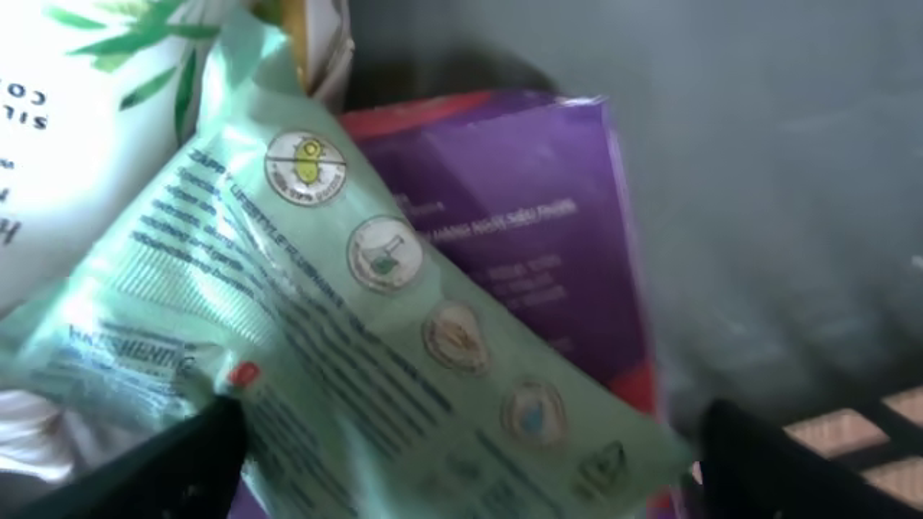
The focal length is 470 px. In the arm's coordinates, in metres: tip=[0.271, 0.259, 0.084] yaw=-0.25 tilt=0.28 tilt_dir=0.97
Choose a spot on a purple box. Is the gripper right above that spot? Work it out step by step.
Purple box: pixel (548, 202)
Where the gripper would land: (459, 426)
Gap right in the picture ~ 0.018 m
Gap up in the picture ~ 0.045 m
Picture right, in the arm's axes = (cos(yaw), sin(yaw)) = (cos(-0.25), sin(-0.25)) = (0.969, -0.247)
Picture up, in the arm's axes = (-sin(yaw), cos(yaw)) = (0.247, 0.969)
Move = gap right * picture right + gap up * picture up = 0.018 * (0.969, -0.247) + 0.045 * (0.247, 0.969) = (0.029, 0.039) m
Goal = tip + move = (0.271, 0.259) + (0.029, 0.039) = (0.300, 0.298) m
Distance to move = sqrt(0.029**2 + 0.039**2) = 0.049 m
Lined up (within 0.02 m)? 0.049 >= 0.02, so no
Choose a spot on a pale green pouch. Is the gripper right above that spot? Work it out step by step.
Pale green pouch: pixel (361, 317)
Where the gripper would land: (459, 426)
Gap right in the picture ~ -0.018 m
Gap up in the picture ~ 0.025 m
Picture right, in the arm's axes = (cos(yaw), sin(yaw)) = (cos(-0.25), sin(-0.25)) = (0.969, -0.247)
Picture up, in the arm's axes = (-sin(yaw), cos(yaw)) = (0.247, 0.969)
Move = gap right * picture right + gap up * picture up = -0.018 * (0.969, -0.247) + 0.025 * (0.247, 0.969) = (-0.011, 0.029) m
Goal = tip + move = (0.271, 0.259) + (-0.011, 0.029) = (0.260, 0.288) m
Distance to move = sqrt((-0.011)**2 + 0.029**2) = 0.031 m
Lined up (within 0.02 m)? 0.031 >= 0.02, so no
